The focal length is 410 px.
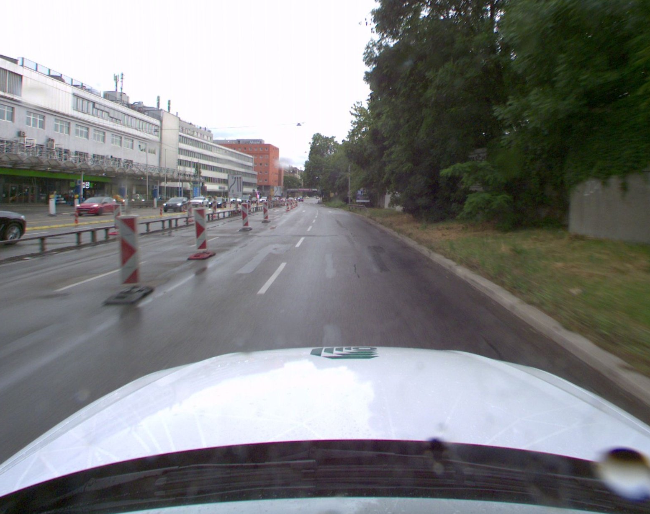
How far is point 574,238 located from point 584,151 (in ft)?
7.38

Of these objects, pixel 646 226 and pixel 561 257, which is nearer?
pixel 561 257

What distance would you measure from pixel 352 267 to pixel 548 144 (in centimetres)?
544

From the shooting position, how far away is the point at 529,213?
38.8ft

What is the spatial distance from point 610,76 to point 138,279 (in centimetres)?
952

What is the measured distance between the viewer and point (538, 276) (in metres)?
6.26

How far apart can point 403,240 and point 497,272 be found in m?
7.03

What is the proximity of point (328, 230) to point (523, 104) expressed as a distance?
10505mm

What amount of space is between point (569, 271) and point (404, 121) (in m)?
13.5

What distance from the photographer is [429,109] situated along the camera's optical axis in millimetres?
14133

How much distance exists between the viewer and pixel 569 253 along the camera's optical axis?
294 inches

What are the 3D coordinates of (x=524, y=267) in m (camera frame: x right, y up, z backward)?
(3.36, -0.16, -6.78)

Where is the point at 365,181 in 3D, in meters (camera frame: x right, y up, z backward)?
(4.01, 7.22, -38.48)

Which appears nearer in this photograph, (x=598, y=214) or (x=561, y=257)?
(x=561, y=257)

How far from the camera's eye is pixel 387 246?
12308 mm

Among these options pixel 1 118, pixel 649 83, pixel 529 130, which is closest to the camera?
pixel 649 83

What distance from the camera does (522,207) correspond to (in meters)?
12.0

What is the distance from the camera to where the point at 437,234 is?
43.3ft

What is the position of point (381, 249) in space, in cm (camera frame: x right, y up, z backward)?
(163, 26, -1157)

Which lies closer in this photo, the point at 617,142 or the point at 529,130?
the point at 617,142

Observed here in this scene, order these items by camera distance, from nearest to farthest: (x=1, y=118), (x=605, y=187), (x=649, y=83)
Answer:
(x=649, y=83), (x=605, y=187), (x=1, y=118)

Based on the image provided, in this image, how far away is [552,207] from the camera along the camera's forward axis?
11.7m

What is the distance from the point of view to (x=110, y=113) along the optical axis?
65713 millimetres
